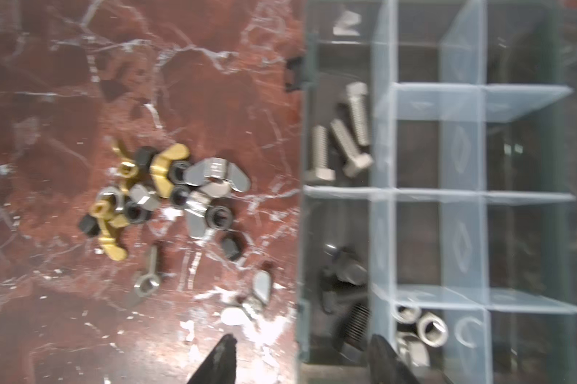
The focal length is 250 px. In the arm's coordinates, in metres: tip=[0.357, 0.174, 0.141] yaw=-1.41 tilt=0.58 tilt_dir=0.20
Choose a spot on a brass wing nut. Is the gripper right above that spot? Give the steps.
Brass wing nut: pixel (176, 152)
Going straight down, the gripper lands at: (306, 294)
Error right in the picture ≈ -0.124 m
Error up in the picture ≈ 0.110 m
Picture right, in the arm's axes = (cos(yaw), sin(yaw)) = (cos(-1.41), sin(-1.41)) = (0.160, -0.987)
Picture up, in the arm's axes = (-sin(yaw), cos(yaw)) = (0.987, 0.160)
Move = error right × picture right + error up × picture up = -0.124 × (0.160, -0.987) + 0.110 × (0.987, 0.160) = (0.089, 0.140) m
Goal = tip + move = (0.357, 0.174) + (0.089, 0.140) = (0.446, 0.314) m
Distance to move = √(0.089² + 0.140²) = 0.166 m
Lined up (within 0.02 m)? 0.166 ≥ 0.02, so no
